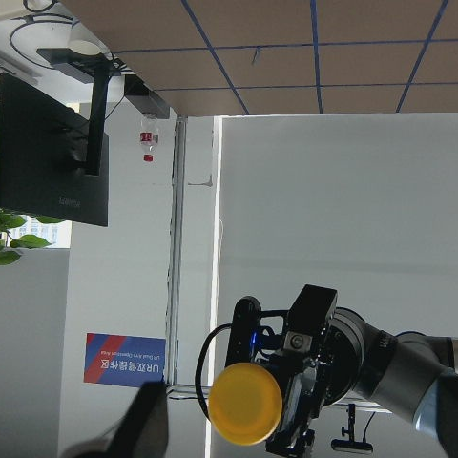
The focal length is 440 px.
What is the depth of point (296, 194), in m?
2.656
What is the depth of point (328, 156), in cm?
263.7
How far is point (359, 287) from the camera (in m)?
2.572
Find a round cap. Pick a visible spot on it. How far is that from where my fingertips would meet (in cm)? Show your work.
Where the fingertips would meet: pixel (298, 388), depth ≈ 16.0 cm
Round cap: pixel (246, 403), depth ≈ 24.7 cm
Forward = object depth − fingertip depth = 24.7 − 16.0 = 8.7 cm
Right of the fingertips ≈ -2.3 cm
Down from the fingertips ≈ 3.9 cm
Total distance = √(forward² + right² + down²) = √(8.7² + (-2.3)² + 3.9²) = 9.8 cm
